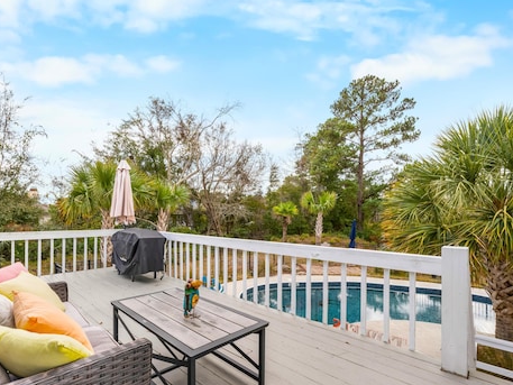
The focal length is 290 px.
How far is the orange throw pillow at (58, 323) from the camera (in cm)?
137.8
